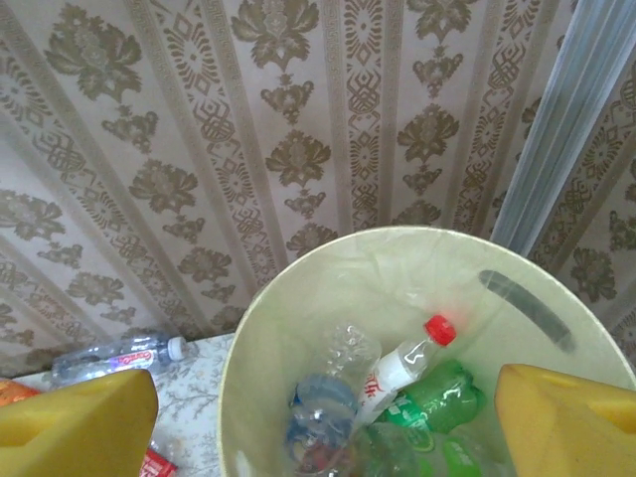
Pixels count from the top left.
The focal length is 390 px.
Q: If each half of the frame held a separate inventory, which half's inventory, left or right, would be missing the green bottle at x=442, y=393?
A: left
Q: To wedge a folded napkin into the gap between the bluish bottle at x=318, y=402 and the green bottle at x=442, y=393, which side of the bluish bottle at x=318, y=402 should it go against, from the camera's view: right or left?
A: right
